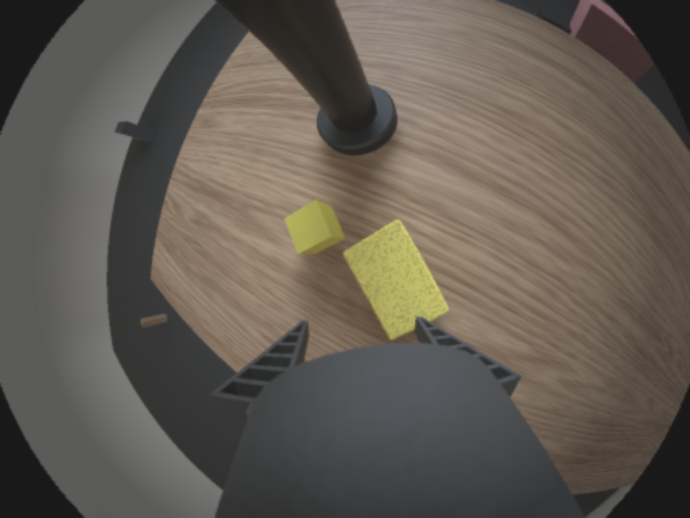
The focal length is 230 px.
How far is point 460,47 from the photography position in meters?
0.178

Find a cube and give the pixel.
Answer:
[314,228]

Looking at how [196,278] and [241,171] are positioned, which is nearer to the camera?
[241,171]

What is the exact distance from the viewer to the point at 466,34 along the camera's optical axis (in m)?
0.170

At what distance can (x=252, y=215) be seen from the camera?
0.277m

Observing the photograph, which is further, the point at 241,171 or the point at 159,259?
the point at 159,259

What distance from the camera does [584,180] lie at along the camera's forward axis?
144 mm

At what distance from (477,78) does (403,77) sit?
92 millimetres

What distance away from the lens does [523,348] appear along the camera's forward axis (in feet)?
0.584

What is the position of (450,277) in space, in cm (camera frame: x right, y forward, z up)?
(10.3, 20.5, -1.8)

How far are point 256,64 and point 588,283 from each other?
0.582 meters

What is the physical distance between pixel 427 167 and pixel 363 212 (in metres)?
0.082

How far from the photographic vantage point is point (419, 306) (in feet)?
0.586

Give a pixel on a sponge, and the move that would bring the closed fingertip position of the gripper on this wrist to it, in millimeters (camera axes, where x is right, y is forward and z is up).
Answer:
(395,279), offset (31, 55, 23)

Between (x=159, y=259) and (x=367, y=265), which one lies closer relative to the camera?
(x=367, y=265)

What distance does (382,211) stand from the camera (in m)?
0.224

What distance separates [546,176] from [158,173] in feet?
9.368

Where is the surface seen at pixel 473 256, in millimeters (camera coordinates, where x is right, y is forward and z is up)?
(125, 197, 2)

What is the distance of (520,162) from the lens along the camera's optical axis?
0.568 ft
